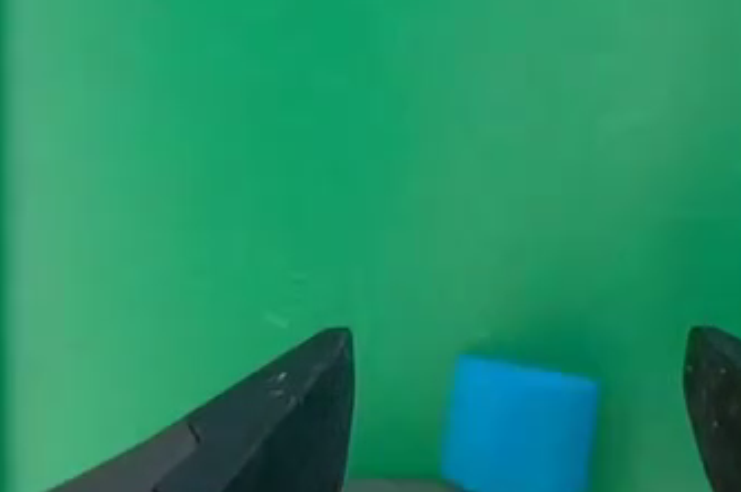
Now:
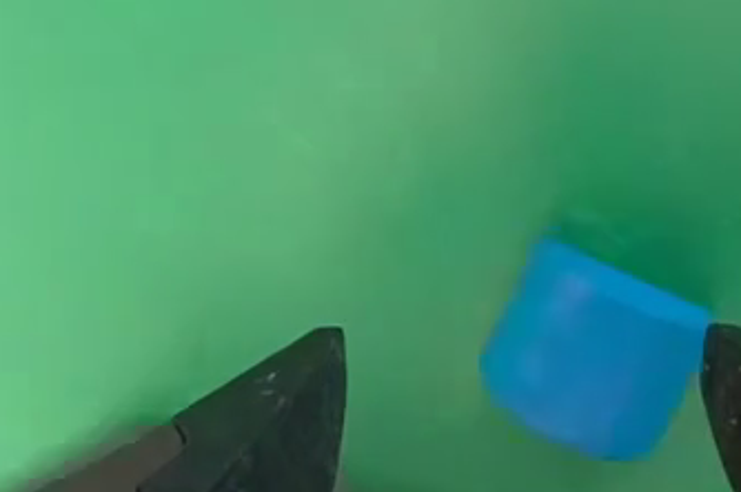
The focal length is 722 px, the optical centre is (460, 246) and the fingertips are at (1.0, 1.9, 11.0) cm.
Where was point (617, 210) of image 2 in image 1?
[520, 330]
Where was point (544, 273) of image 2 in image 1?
[469, 382]
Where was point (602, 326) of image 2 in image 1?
[530, 406]
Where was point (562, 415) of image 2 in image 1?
[506, 473]
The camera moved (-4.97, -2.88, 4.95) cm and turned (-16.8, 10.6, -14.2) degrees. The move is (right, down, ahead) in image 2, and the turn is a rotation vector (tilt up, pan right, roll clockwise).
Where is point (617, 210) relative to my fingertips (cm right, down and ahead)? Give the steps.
In image 1: (520, 330)
Lens distortion: small
Without the rotation = (520, 330) rotated by (16.8, -10.6, 14.2) degrees = (390, 114)
Parallax in x = 390 − 617 = -227 px
Pixels from centre = 390 − 460 = -70 px
Depth = (focal length × move right − pixels from centre × move ahead) ÷ parallax = (722 × (-4.97) − (-70) × 4.95) ÷ (-227) = (-3588.34 − (-346.5)) ÷ (-227) = -3241.84 ÷ (-227) = 14.3 cm
Right of the camera = (x − centre x) × depth ÷ focal length = (617 − 460) × 14.3 ÷ 722 = 3.1 cm
Down from the camera = (y − centre y) × depth ÷ focal length = (210 − 246) × 14.3 ÷ 722 = -0.7 cm
Offset = (right, down, depth) − fingertips = (3.1, -0.7, 14.3) − (1.0, 1.9, 11.0) = (2.1, -2.6, 3.3) cm
Would closing now pinch that exact spot? no
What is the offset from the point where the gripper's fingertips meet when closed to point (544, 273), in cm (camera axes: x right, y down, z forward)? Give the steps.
In image 1: (469, 382)
Lens distortion: small
Without the rotation = (469, 382) rotated by (16.8, -10.6, 14.2) degrees = (328, 152)
Parallax in x = 328 − 544 = -216 px
Pixels from centre = 328 − 460 = -132 px
Depth = (focal length × move right − pixels from centre × move ahead) ÷ parallax = (722 × (-4.97) − (-132) × 4.95) ÷ (-216) = (-3588.34 − (-653.4)) ÷ (-216) = -2934.94 ÷ (-216) = 13.6 cm
Right of the camera = (x − centre x) × depth ÷ focal length = (544 − 460) × 13.6 ÷ 722 = 1.6 cm
Down from the camera = (y − centre y) × depth ÷ focal length = (273 − 246) × 13.6 ÷ 722 = 0.5 cm
Offset = (right, down, depth) − fingertips = (1.6, 0.5, 13.6) − (1.0, 1.9, 11.0) = (0.6, -1.4, 2.6) cm
Would closing now pinch that exact spot? no
